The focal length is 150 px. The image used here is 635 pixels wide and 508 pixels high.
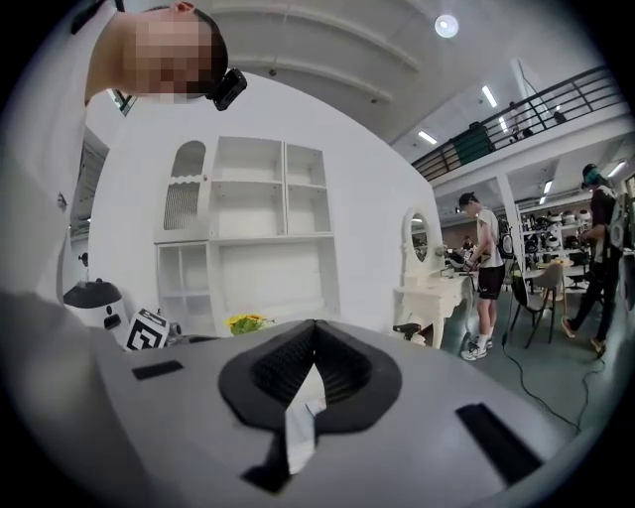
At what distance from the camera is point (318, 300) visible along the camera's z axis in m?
1.074

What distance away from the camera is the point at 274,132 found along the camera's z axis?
1.035 meters

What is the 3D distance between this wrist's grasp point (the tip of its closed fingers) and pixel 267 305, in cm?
96.8

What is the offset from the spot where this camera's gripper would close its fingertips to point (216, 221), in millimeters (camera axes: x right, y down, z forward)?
(-604, -218, 691)

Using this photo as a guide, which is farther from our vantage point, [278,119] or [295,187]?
[278,119]

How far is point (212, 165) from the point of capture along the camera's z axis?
0.645 metres

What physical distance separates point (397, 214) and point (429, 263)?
0.708 m

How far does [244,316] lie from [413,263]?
1.545 meters

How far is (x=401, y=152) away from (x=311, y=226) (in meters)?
6.196

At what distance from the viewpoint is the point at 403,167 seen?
163.3 cm

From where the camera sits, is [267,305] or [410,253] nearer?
[267,305]

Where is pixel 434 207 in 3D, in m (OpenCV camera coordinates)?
(1.683, -0.596, 1.807)

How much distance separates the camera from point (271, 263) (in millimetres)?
993

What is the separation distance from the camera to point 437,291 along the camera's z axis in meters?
1.018

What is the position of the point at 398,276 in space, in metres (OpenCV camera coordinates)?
(0.816, 0.277, 1.396)

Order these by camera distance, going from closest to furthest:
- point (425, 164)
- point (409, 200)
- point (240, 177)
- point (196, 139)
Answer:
1. point (196, 139)
2. point (240, 177)
3. point (409, 200)
4. point (425, 164)

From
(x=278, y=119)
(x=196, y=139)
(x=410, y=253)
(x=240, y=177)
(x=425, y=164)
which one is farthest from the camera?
(x=425, y=164)

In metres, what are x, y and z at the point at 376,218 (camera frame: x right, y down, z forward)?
(0.554, -0.286, 1.343)

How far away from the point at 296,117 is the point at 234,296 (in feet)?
5.253

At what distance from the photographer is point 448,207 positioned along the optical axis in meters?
4.118

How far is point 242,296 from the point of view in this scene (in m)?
0.897

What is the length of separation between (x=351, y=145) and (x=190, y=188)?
1456 millimetres

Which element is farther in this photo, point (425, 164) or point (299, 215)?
point (425, 164)

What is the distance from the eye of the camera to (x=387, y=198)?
4.693ft

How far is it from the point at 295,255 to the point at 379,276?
2.586ft

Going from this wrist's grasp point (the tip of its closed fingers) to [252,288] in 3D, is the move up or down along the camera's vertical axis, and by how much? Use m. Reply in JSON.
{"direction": "down", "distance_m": 0.208}

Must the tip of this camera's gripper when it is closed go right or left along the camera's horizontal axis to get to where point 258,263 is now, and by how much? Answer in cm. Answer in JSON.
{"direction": "left", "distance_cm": 39.1}
